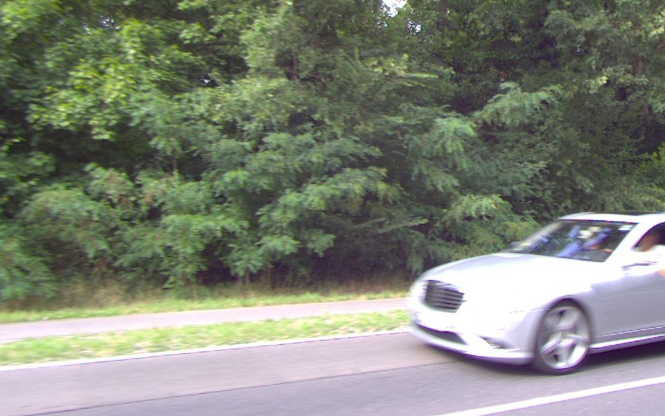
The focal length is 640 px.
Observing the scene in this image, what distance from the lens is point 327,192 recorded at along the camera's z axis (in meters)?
12.6

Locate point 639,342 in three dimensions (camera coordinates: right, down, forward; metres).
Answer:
(3.09, 1.30, 6.20)

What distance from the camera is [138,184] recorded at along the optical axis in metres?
13.9

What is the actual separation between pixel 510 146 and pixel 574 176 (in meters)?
1.90

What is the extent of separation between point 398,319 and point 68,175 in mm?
8648

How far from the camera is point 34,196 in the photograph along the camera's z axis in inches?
513

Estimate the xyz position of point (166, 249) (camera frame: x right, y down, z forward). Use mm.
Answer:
(-3372, 827, 13653)

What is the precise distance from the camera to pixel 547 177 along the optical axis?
56.3 ft

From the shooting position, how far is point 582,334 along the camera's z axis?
603 cm

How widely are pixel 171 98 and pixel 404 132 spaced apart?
4.95m

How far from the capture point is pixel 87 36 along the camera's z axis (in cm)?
1375

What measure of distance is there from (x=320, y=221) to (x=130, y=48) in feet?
16.6

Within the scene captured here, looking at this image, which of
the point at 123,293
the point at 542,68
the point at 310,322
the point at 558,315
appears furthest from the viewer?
the point at 542,68

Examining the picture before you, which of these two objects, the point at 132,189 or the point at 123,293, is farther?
the point at 132,189

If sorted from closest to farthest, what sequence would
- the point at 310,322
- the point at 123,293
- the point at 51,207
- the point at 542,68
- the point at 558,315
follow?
the point at 558,315 < the point at 310,322 < the point at 51,207 < the point at 123,293 < the point at 542,68

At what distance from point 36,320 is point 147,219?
5.14m

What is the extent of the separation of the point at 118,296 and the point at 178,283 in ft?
4.05

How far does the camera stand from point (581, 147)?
20237 millimetres

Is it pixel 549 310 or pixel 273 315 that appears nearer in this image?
pixel 549 310

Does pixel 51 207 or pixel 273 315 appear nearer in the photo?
pixel 273 315

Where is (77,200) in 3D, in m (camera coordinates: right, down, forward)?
(-4.24, -0.12, 11.29)

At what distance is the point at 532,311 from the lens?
21.0 ft

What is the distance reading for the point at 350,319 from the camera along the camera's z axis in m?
8.37
